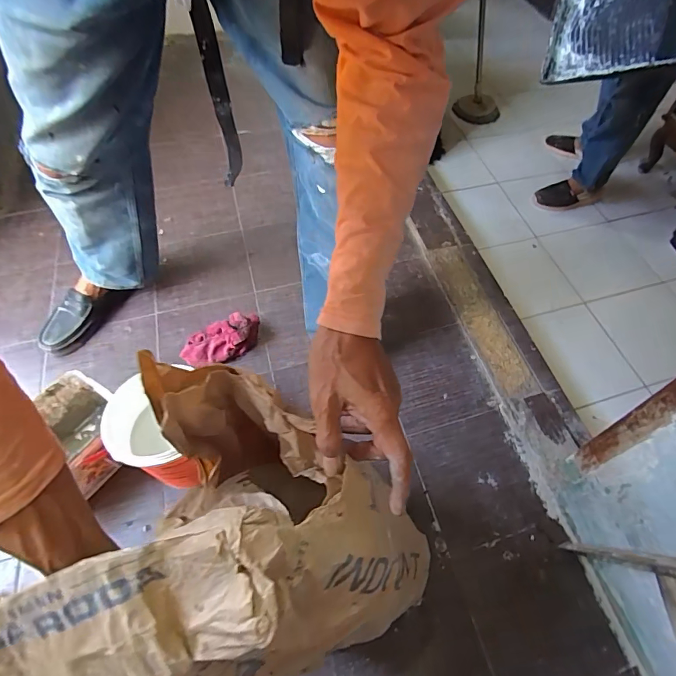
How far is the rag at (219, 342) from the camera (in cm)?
97.5
